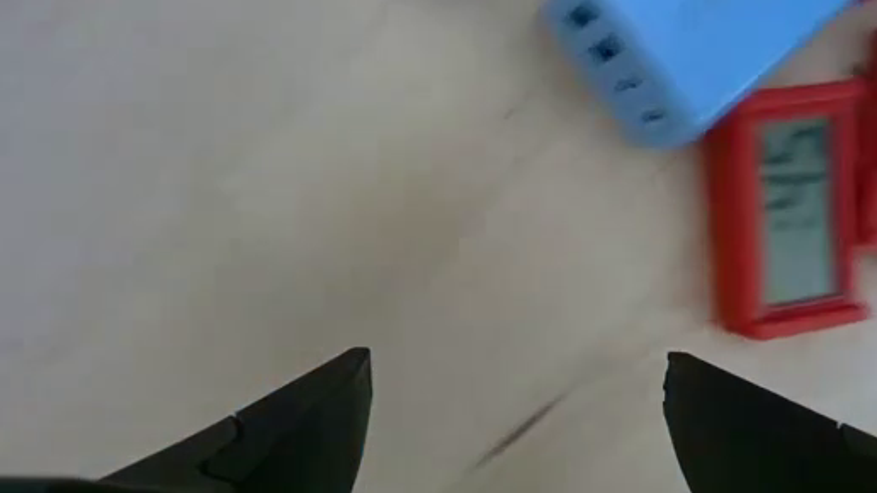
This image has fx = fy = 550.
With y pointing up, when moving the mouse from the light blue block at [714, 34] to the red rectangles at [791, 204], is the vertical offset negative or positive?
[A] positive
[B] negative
[B]
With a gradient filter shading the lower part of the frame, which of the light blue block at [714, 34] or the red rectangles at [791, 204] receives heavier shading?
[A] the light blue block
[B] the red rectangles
[B]
